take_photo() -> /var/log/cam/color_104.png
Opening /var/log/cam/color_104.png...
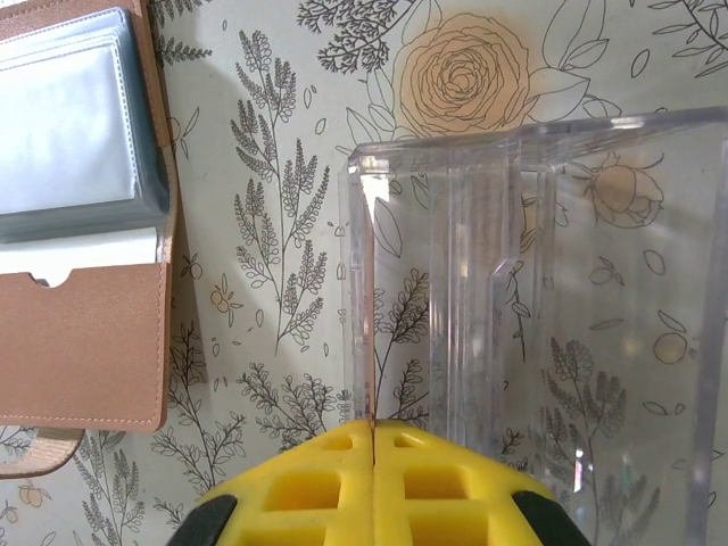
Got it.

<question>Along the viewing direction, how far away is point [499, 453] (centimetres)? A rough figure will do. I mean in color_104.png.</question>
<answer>Approximately 14 centimetres</answer>
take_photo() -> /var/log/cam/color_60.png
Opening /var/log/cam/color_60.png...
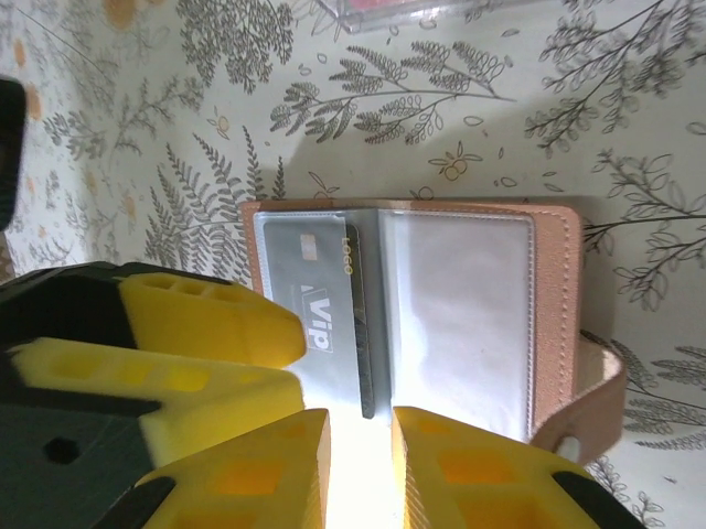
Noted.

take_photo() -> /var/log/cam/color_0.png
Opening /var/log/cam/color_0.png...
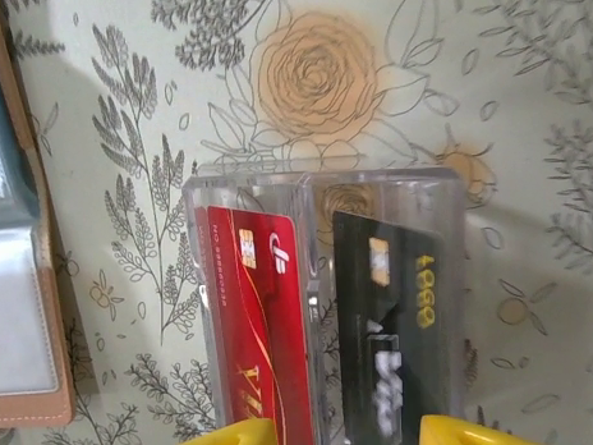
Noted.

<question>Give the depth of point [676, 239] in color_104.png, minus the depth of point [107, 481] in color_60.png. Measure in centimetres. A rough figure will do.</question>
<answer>4 centimetres</answer>
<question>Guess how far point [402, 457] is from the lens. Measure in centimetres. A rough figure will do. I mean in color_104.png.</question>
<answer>Approximately 7 centimetres</answer>
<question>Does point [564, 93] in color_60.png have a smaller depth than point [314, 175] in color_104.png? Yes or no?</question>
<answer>Yes</answer>
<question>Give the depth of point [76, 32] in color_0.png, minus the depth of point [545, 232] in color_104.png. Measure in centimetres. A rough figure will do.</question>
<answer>4 centimetres</answer>
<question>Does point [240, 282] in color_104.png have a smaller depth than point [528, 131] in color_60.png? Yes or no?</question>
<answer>No</answer>
